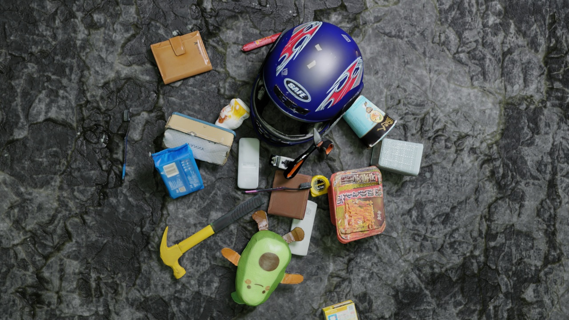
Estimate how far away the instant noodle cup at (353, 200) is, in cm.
109.2
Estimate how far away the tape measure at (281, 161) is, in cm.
108.0
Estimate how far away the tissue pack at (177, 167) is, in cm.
101.8
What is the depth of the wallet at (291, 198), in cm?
109.0
